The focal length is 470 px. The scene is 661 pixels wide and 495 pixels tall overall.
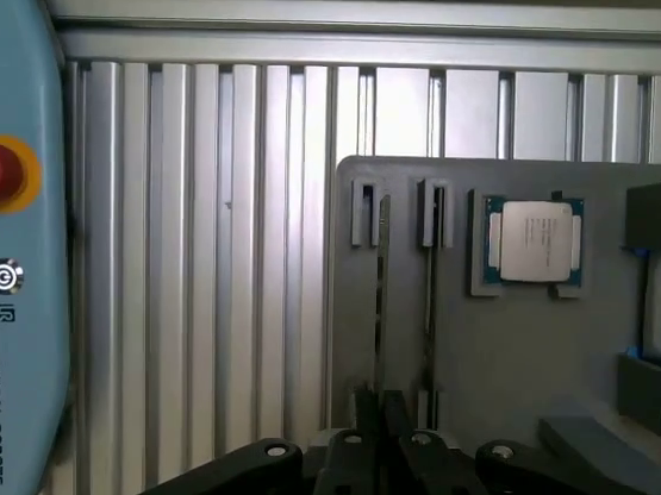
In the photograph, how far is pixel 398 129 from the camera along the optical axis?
26.7cm

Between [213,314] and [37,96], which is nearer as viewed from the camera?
[37,96]

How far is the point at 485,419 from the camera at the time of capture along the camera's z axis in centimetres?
25.7

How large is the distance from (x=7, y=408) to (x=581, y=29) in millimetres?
366

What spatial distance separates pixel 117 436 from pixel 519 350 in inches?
9.28

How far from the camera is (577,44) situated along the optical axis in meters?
0.267

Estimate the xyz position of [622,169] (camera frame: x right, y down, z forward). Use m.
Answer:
(0.163, -0.044, 0.258)

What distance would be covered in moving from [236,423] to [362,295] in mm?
104

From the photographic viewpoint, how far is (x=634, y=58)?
0.872 ft

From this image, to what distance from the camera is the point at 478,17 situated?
0.266m

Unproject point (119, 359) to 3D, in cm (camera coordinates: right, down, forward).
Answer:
(-12.1, 6.5, 26.9)

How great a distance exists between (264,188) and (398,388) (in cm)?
13.5

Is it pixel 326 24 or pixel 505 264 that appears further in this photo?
pixel 326 24

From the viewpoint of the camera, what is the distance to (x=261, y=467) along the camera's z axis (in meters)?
0.092

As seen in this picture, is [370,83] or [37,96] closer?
[37,96]

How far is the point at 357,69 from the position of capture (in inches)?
10.58

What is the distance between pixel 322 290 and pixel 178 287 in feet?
0.270

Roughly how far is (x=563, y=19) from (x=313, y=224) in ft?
0.603

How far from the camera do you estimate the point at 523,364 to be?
257 mm

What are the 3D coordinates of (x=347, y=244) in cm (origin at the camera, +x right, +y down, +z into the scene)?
(0.9, -0.2, 26.0)

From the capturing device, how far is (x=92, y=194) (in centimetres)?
27.1
